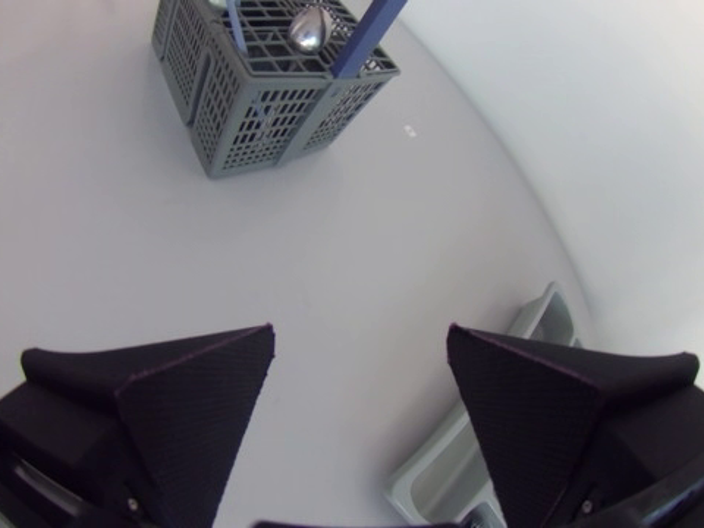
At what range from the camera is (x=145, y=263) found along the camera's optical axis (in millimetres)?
206

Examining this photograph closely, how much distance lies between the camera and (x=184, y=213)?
23.3cm

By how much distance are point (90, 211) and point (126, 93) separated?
126 mm

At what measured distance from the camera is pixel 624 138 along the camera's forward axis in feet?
1.407

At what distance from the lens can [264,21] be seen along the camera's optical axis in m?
0.182

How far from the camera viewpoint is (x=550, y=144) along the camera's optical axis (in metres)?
0.540

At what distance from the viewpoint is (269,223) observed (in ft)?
0.888

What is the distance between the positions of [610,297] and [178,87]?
0.840 m

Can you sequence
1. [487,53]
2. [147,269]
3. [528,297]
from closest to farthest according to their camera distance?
[147,269] < [528,297] < [487,53]

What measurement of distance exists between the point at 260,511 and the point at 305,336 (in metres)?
0.144

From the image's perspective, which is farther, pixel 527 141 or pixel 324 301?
pixel 527 141

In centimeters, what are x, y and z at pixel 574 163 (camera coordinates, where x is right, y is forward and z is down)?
(43.3, 52.4, -19.2)

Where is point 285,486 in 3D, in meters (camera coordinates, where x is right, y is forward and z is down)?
(-0.050, 0.203, 0.164)

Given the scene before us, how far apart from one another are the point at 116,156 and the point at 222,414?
0.806 feet

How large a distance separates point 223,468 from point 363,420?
0.201 metres

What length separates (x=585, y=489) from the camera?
0.125 feet

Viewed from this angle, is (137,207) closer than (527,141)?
Yes

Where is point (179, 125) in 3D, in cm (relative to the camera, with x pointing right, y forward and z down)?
(-15.5, 25.0, -12.1)

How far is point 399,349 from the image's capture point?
11.73 inches

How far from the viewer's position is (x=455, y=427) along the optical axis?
0.822 ft

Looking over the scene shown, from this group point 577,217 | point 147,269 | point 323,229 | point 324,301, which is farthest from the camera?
point 577,217

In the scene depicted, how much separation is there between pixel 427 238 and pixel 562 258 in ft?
1.315

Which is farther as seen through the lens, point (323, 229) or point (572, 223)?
point (572, 223)
